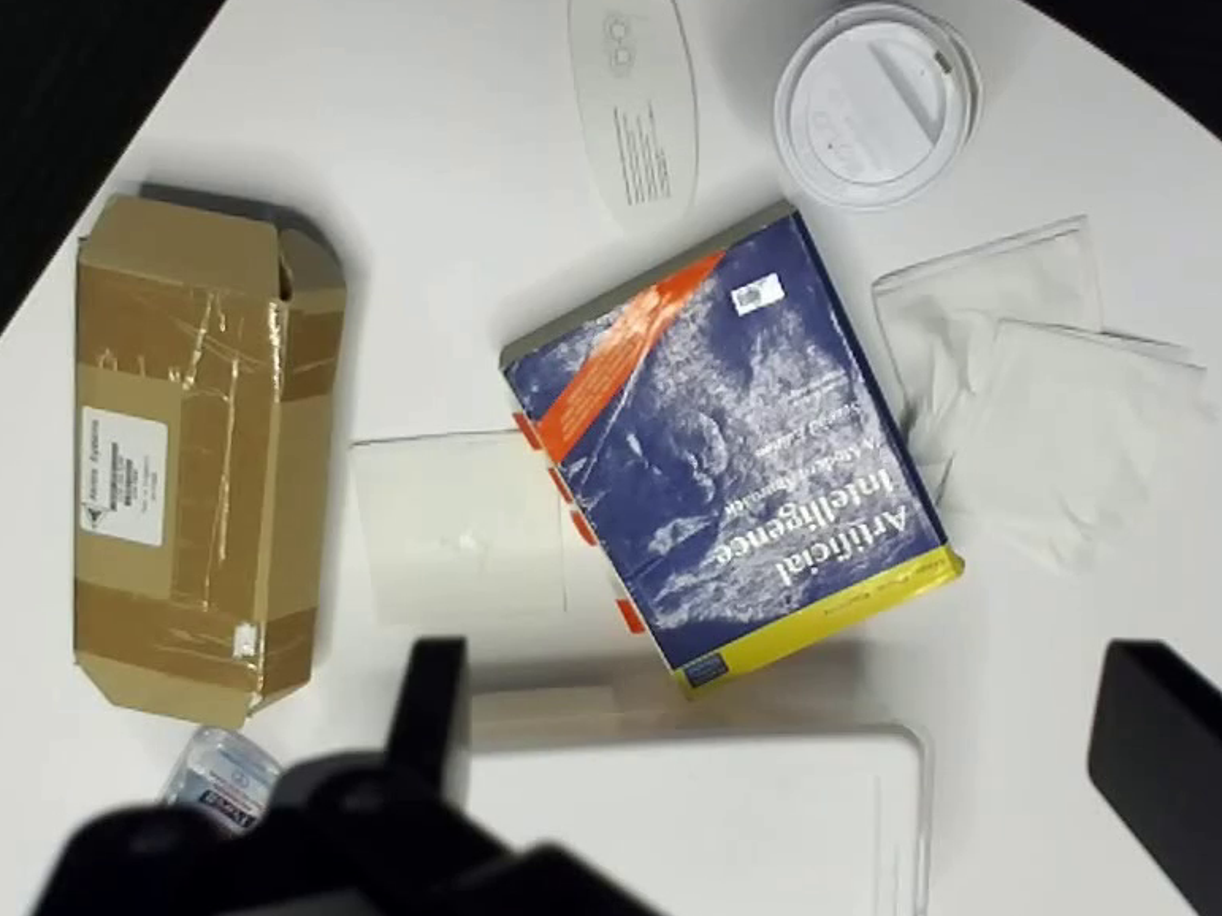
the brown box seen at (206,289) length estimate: 11.9 in
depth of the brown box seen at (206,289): 24.3 in
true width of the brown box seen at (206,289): 5.5 in
